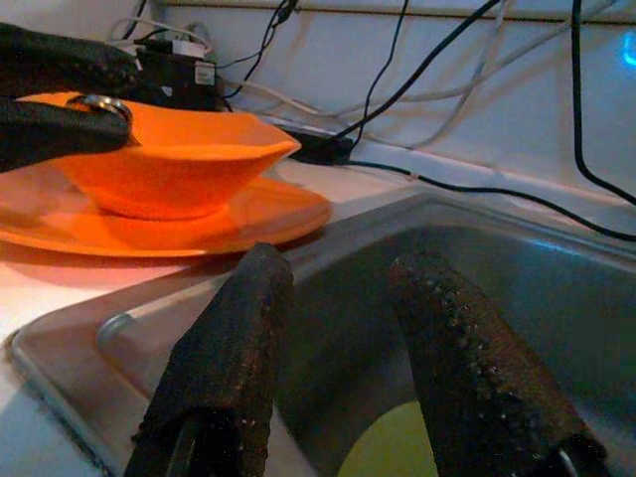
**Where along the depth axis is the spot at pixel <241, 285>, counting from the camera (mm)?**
It's about 80 millimeters away.

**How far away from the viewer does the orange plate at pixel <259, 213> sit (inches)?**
It's 11.6 inches away.

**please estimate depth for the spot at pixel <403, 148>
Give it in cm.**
Close to 53.5 centimeters.

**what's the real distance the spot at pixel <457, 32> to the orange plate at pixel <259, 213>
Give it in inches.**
Roughly 11.1 inches in a straight line.

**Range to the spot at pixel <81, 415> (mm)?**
Looks like 120 millimeters.

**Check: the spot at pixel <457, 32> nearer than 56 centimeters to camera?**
Yes.

